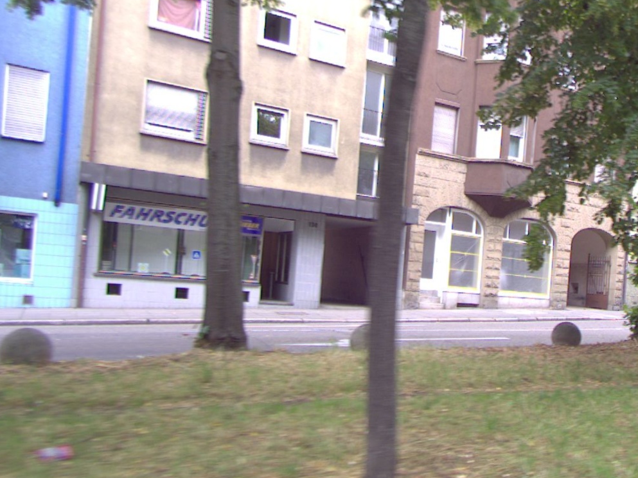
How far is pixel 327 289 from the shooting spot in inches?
997

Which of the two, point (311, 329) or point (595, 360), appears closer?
point (595, 360)

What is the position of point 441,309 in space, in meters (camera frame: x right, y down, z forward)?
(3.68, 2.03, 18.64)

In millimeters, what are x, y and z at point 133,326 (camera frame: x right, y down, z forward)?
(-3276, 1538, 12179)

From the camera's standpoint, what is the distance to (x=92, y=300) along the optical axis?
55.6 feet

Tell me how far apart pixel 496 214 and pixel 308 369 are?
16.0 metres

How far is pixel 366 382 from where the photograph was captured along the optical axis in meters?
6.03

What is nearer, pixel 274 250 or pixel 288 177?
pixel 288 177

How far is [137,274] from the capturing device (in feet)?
56.8

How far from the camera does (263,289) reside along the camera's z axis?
2046 cm

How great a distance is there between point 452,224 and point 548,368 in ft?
63.0

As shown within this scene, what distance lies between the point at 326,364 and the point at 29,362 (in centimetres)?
291

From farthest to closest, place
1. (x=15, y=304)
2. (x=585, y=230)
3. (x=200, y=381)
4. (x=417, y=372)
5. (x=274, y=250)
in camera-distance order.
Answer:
(x=585, y=230), (x=274, y=250), (x=15, y=304), (x=417, y=372), (x=200, y=381)

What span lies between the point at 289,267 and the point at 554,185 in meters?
12.0

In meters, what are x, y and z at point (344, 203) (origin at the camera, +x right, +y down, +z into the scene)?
(0.77, -0.99, 18.48)

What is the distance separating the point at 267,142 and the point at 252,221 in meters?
2.19

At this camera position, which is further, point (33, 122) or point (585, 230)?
point (585, 230)

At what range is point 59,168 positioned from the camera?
16.7 metres

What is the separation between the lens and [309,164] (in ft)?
62.1

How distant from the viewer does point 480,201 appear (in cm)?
2087

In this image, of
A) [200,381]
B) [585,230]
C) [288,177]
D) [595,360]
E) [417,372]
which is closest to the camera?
[200,381]

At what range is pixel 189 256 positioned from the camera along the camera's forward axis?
18671 mm

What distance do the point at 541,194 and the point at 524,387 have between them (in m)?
3.03
